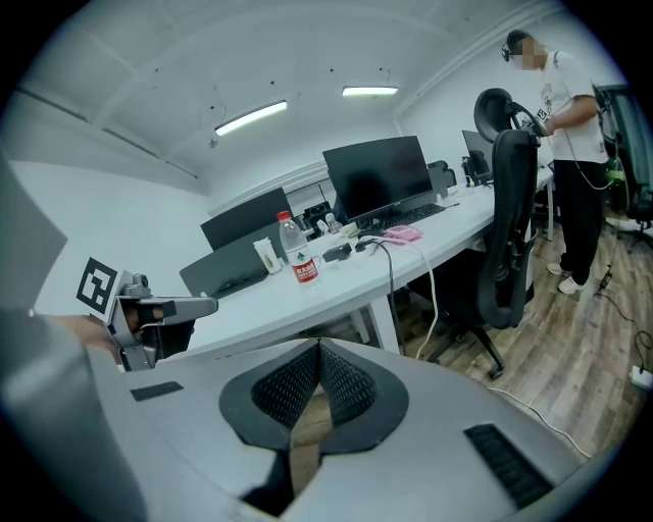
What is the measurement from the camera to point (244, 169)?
2.876 m

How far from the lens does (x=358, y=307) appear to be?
1.307 feet

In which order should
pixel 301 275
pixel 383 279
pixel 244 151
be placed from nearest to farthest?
pixel 383 279 < pixel 301 275 < pixel 244 151

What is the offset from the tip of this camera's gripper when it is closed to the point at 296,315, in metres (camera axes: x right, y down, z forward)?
(-0.059, 0.075, 0.243)

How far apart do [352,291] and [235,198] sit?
141.71 inches

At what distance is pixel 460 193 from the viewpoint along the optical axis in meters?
0.922

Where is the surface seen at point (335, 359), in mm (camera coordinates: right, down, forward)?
(6, 60, 86)

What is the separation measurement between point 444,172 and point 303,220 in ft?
9.685

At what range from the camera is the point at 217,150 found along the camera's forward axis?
258.3 centimetres

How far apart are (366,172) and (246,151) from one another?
3404mm

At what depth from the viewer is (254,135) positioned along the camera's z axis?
2623mm

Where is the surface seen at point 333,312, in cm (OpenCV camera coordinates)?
(2.1, 13.0, 37.9)

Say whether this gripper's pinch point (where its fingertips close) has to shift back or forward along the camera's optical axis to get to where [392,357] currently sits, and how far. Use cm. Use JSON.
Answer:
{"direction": "back", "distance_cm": 2.8}

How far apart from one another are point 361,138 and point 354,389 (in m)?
4.257

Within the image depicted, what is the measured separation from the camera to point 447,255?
1.291ft

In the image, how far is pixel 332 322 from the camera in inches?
56.22

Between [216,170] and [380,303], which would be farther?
[216,170]

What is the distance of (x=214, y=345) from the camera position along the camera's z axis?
1.104 ft

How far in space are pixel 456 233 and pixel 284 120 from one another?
12.730 feet

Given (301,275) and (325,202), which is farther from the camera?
(325,202)

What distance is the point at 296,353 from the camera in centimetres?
8.8

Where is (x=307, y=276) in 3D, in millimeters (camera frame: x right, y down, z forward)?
(-45, 42, 407)

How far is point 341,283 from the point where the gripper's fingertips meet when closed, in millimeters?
298

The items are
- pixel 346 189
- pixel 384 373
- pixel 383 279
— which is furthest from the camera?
pixel 346 189

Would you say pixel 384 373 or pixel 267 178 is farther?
pixel 267 178

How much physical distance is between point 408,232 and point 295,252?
1.289 feet

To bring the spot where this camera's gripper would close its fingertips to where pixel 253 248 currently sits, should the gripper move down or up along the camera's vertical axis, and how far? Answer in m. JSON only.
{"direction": "up", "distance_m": 0.125}
